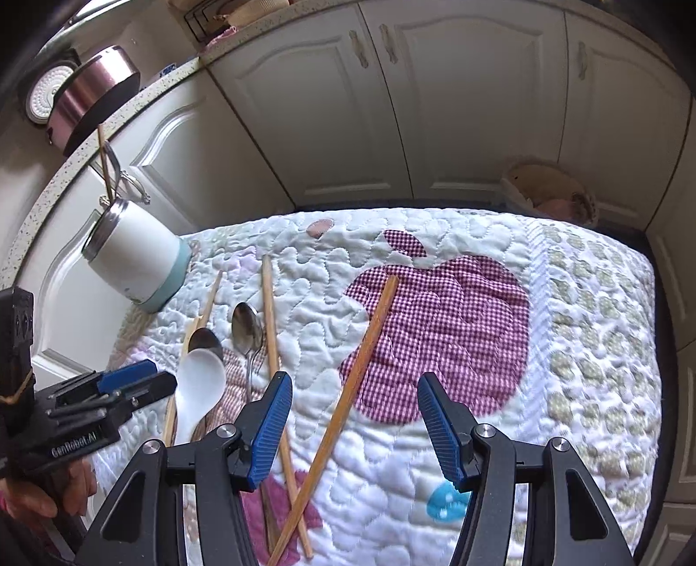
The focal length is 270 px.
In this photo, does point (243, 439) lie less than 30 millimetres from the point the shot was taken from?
no

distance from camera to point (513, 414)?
roughly 117 millimetres

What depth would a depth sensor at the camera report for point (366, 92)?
roughly 568 millimetres

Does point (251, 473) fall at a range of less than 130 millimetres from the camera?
yes

